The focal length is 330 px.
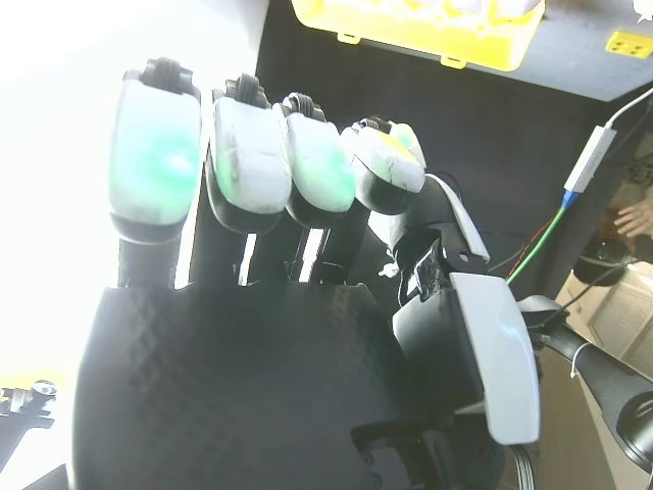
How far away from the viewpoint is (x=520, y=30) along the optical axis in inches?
11.44

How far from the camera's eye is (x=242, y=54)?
495 mm

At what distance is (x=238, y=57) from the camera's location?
1.611 feet

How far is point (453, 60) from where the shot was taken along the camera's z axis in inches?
13.95
